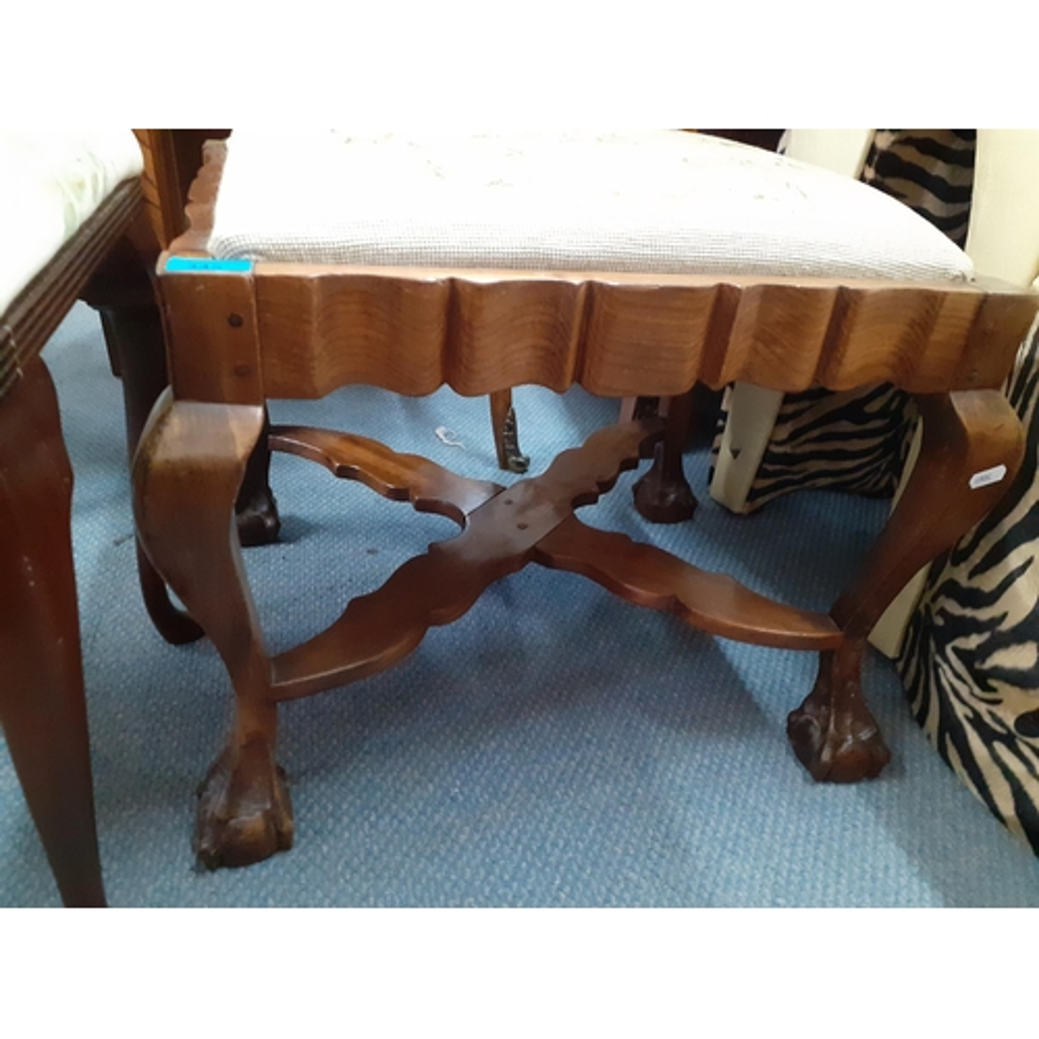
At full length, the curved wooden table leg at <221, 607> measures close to 11 inches.
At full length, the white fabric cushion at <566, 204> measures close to 17 inches.
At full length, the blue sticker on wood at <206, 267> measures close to 2 inches.
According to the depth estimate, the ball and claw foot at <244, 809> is 30 inches from the camera.
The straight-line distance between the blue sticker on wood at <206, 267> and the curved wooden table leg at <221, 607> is 8 inches.
